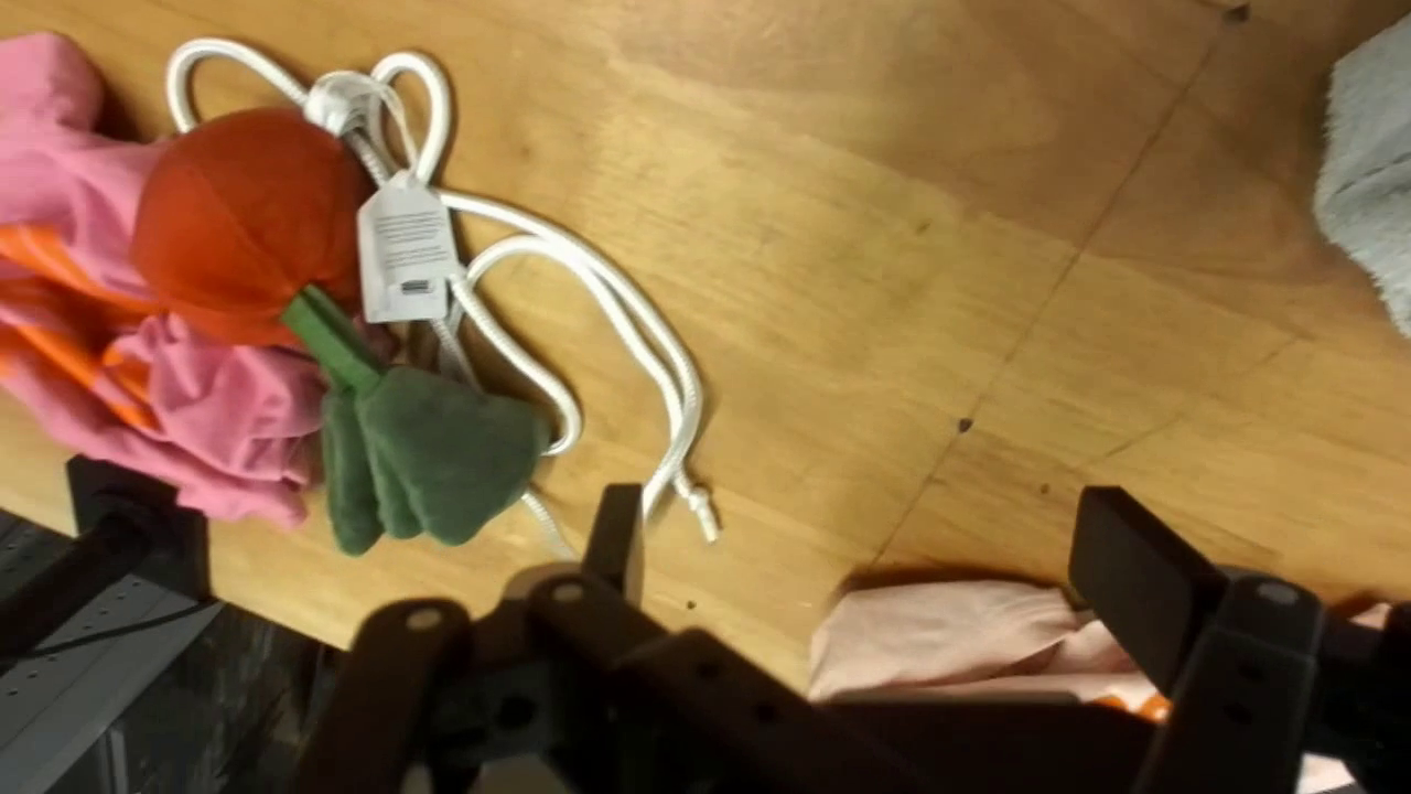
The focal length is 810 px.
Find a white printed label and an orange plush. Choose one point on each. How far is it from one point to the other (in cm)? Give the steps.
White printed label: at (409, 260), depth ≈ 29.8 cm
Orange plush: at (257, 191), depth ≈ 25.9 cm
Offset in the image plane ≈ 3.7 cm
Depth offset = 29.8 - 25.9 = 3.9 cm
Distance = √(offset in the image plane² + depth offset²) = √(3.7² + 3.9²) = 5.4 cm
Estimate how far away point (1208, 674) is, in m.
0.091
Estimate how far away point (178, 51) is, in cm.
29.7
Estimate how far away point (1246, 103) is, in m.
0.238
